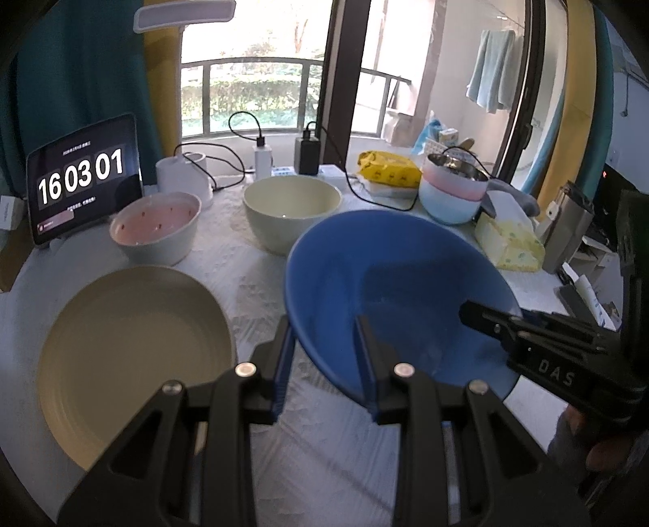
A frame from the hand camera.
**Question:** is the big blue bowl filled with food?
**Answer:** No, it's empty.

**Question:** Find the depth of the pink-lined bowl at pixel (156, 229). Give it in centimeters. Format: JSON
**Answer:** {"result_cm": 28.0}

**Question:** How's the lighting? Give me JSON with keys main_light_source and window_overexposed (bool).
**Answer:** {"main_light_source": "daylight from the window", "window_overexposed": true}

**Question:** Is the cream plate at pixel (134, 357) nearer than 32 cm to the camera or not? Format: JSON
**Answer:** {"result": true}

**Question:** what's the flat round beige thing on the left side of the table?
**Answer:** A plate.

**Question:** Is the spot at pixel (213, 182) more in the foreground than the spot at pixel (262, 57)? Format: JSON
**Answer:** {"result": true}

